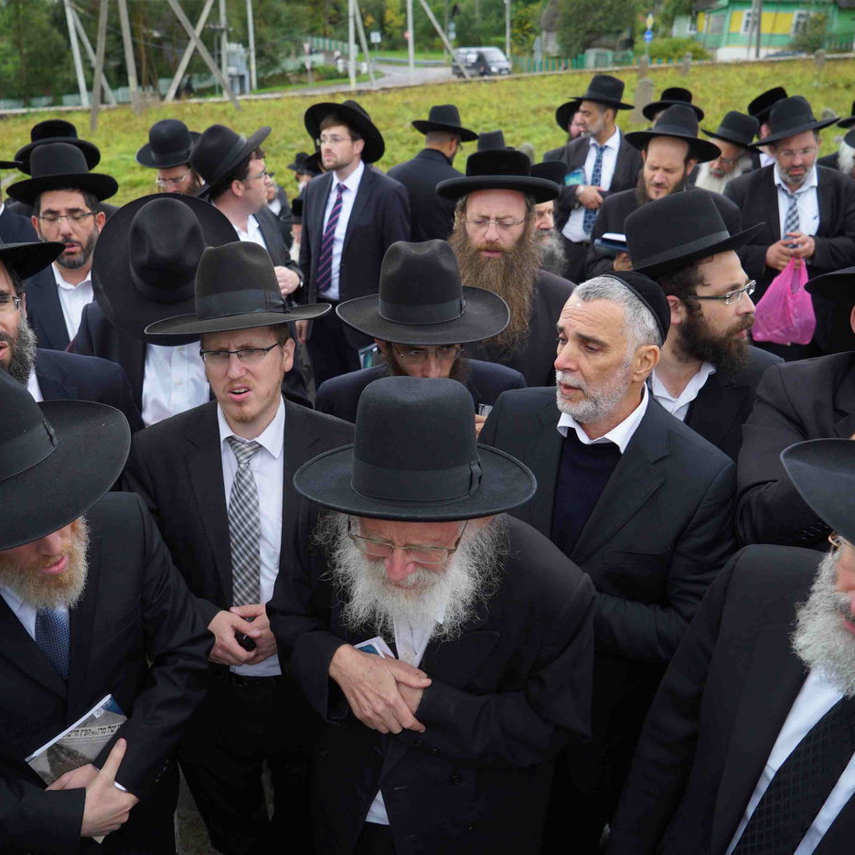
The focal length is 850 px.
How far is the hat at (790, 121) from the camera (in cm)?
365.5
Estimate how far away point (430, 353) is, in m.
1.69
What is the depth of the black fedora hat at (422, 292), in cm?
169.0
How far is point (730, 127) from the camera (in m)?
4.08
